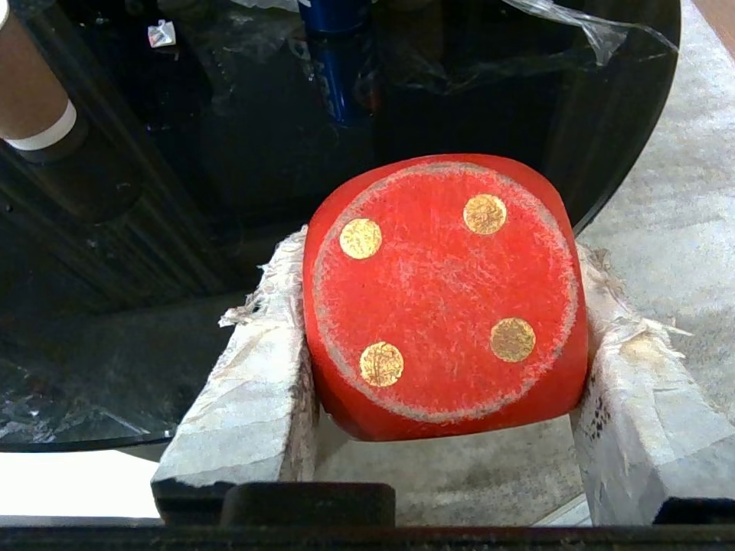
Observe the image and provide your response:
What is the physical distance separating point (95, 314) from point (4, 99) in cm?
17.6

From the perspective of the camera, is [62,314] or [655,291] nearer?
[62,314]

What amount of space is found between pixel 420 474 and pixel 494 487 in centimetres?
10.1

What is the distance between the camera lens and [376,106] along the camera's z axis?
1.287 ft

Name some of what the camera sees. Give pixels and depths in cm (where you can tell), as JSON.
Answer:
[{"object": "round black table", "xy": [133, 268], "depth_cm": 34.4}, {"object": "red die", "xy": [441, 298]}]

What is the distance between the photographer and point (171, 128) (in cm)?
40.3

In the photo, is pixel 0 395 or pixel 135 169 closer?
pixel 0 395

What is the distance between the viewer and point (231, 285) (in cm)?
33.0

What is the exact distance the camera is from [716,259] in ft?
2.491

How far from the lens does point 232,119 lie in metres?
0.401

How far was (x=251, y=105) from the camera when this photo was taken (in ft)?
1.333

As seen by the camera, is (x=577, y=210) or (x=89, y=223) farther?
(x=89, y=223)

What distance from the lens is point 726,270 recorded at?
74.9cm

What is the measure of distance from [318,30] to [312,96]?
7.5cm

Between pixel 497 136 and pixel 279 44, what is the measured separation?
21.3 cm

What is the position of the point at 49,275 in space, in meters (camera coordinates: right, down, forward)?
(-0.220, 0.000, 0.350)

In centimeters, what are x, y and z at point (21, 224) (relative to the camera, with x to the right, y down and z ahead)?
(-25.4, -3.7, 37.4)

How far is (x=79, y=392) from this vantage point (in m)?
0.307
